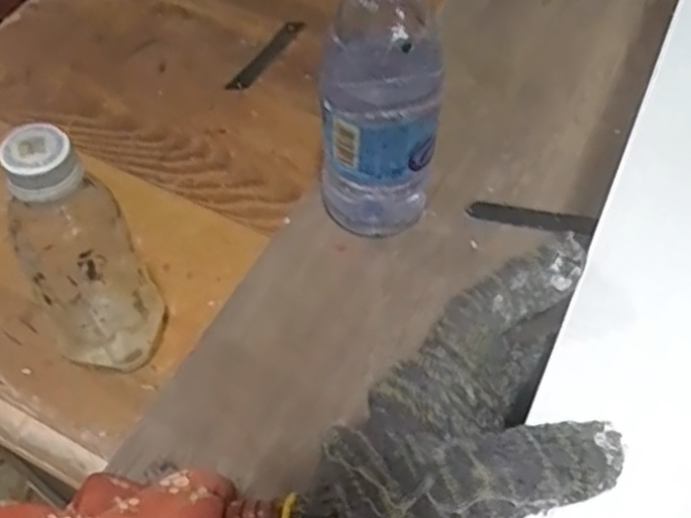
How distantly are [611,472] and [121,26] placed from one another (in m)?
0.515

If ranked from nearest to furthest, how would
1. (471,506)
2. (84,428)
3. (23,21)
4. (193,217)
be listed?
(471,506) < (84,428) < (193,217) < (23,21)

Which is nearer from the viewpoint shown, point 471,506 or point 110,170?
point 471,506

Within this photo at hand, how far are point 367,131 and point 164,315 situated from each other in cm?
16.6

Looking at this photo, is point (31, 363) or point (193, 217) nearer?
point (31, 363)

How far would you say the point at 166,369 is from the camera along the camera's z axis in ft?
1.399

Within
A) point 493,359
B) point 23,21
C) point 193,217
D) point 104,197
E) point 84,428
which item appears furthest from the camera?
point 23,21

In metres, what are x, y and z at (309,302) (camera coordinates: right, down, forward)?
(-0.022, 0.027, 0.445)

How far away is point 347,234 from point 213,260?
0.089 metres

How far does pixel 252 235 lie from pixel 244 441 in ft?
0.466

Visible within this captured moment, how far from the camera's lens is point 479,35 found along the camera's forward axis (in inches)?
22.75

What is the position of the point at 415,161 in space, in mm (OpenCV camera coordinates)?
(40, -56, 418)

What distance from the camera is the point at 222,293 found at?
45.5 cm

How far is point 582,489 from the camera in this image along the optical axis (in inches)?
9.37

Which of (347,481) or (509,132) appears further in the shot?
(509,132)

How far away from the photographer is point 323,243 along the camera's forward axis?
47.0 cm

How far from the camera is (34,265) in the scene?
33.2 cm

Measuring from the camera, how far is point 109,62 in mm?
559

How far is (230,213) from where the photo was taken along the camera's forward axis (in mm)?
489

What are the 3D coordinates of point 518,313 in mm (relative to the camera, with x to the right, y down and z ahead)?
(67, 21, 280)

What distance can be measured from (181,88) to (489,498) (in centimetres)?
41.4

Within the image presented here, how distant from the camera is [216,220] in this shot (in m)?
0.484

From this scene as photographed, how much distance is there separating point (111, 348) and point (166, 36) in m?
0.296
